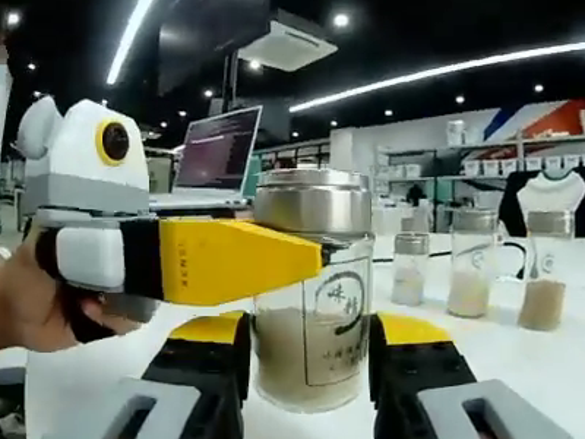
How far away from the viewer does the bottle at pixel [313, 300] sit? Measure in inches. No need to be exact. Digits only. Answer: 4
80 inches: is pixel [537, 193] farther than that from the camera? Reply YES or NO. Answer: NO
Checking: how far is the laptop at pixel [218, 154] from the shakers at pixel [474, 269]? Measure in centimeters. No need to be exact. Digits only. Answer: 70
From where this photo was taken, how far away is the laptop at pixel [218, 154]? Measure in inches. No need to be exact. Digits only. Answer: 32
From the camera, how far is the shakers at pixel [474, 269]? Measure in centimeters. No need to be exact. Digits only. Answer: 29
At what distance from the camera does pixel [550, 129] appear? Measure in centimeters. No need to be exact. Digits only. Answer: 351
